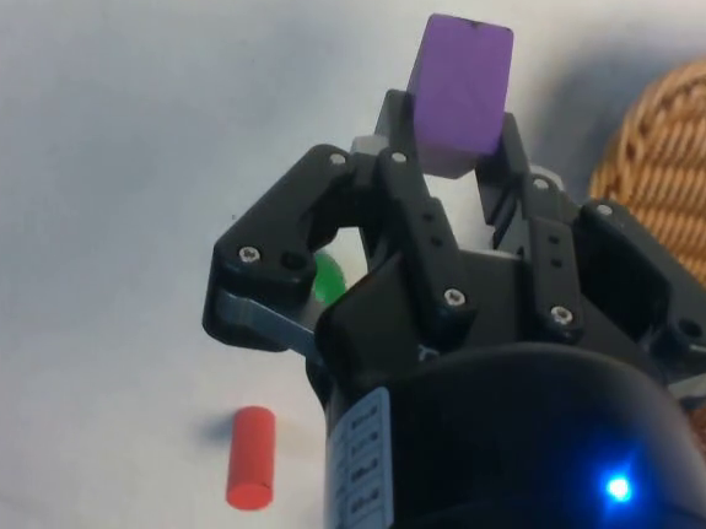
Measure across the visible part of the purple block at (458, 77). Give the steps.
Physical size ≈ 4.7 cm
Endpoints: (445, 175), (467, 20)
Size in pixels = √((467 - 445)² + (175 - 20)²) = 157 px
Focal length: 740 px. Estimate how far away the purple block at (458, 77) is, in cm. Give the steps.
Depth = focal length · physical size / size in pixels = 740 · 4.7 / 157 = 22.2 cm
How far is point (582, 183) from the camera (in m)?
0.394
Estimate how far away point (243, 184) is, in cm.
38.9
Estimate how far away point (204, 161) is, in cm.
38.0
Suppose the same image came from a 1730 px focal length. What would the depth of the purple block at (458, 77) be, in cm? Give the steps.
Depth = focal length · physical size / size in pixels = 1730 · 4.7 / 157 = 51.8 cm
